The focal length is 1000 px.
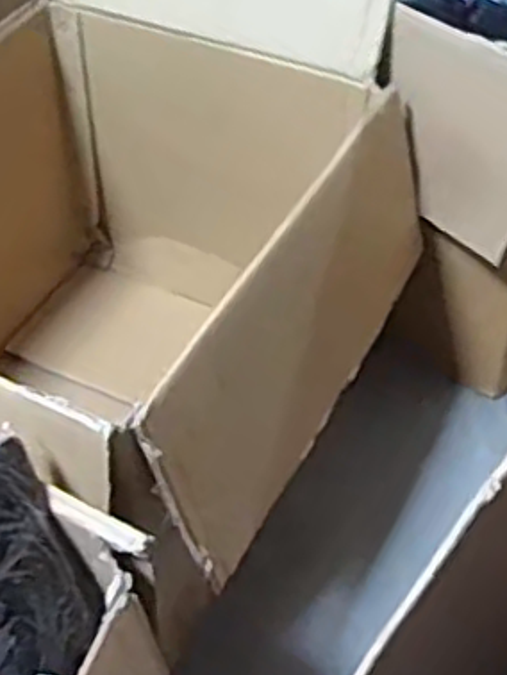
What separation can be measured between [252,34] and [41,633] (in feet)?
2.345

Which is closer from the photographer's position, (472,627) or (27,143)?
(472,627)

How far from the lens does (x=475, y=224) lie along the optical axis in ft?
3.596

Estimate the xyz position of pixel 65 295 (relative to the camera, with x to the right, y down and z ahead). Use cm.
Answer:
(-26.7, -6.0, 140.8)

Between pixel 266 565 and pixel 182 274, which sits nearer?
pixel 266 565

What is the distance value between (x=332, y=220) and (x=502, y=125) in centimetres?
20.9

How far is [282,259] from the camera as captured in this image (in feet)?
2.964

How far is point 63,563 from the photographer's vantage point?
759mm

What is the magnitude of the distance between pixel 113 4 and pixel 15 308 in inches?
16.30

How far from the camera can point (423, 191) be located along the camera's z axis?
3.709ft

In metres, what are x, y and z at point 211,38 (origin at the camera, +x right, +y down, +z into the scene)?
(-0.049, -0.350, 1.158)

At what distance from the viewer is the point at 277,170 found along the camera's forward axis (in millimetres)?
1343

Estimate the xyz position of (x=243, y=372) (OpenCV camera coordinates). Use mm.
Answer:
(-9, 29, 868)

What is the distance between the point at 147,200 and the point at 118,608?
0.787m

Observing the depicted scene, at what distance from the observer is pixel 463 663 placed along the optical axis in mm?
841

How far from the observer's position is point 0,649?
665mm

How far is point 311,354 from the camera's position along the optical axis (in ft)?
3.155

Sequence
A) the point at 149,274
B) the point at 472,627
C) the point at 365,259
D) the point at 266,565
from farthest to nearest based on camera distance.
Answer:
the point at 149,274 → the point at 266,565 → the point at 365,259 → the point at 472,627

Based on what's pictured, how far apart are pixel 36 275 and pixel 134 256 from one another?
0.150 metres

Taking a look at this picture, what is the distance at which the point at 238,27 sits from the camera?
1137 mm

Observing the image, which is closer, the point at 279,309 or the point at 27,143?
the point at 279,309

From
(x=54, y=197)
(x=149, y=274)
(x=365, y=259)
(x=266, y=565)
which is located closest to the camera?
(x=365, y=259)

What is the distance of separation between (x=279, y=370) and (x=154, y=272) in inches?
21.42
